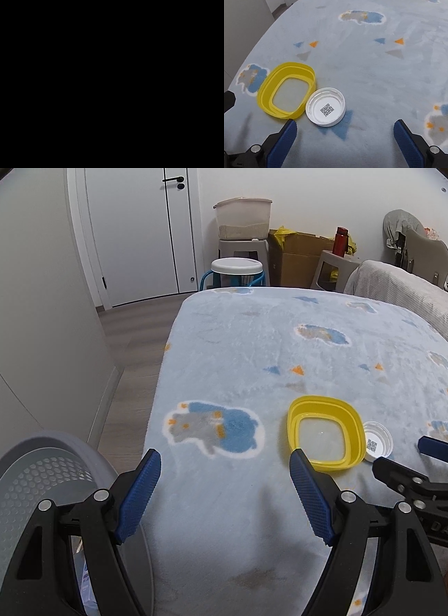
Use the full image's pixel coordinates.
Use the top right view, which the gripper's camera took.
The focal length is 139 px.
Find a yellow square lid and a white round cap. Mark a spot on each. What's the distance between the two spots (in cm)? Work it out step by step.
Yellow square lid: at (287, 94), depth ≈ 16.3 cm
White round cap: at (326, 107), depth ≈ 14.0 cm
Gap across the image ≈ 5.4 cm
Depth gap = 16.3 − 14.0 = 2.3 cm
Total distance = √(gap across the image² + depth gap²) = √(5.4² + 2.3²) = 5.9 cm
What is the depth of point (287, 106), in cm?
15.2
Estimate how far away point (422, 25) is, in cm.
20.7
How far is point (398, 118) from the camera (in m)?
0.126
